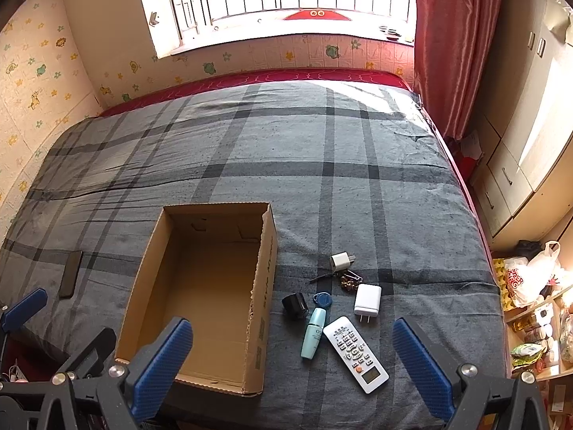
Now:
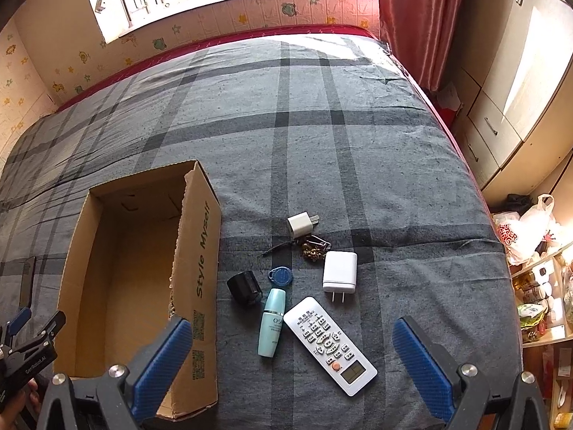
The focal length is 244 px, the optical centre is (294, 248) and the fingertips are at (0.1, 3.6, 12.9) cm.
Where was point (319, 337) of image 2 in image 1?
[348, 346]
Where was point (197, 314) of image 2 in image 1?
[262, 321]
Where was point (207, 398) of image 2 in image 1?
[259, 386]
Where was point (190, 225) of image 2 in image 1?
[264, 254]
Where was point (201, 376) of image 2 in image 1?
[258, 367]
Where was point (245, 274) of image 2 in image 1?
[297, 295]
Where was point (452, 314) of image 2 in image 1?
[449, 338]
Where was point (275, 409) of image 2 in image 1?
[308, 400]
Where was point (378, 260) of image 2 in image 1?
[396, 293]
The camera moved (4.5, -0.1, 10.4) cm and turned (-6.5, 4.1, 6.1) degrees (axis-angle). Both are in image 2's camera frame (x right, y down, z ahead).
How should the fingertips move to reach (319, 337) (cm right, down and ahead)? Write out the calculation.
Match in image 1: (348, 346)
Lens distortion: too large to triangulate
Estimated depth ≈ 27.8 cm
Right of the camera ≈ 2.9 cm
Down from the camera ≈ 10.6 cm
From the fingertips = (right, down, depth) − fingertips = (2.9, 10.6, 27.8) − (0.1, 3.6, 12.9) = (2.8, 7.0, 14.9) cm
Between the fingers? no
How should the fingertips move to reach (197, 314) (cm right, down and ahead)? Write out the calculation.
Match in image 1: (262, 321)
Lens distortion: too large to triangulate
Estimated depth ≈ 24.6 cm
Right of the camera ≈ -10.7 cm
Down from the camera ≈ 7.3 cm
From the fingertips = (right, down, depth) − fingertips = (-10.7, 7.3, 24.6) − (0.1, 3.6, 12.9) = (-10.8, 3.7, 11.7) cm
Between the fingers? no
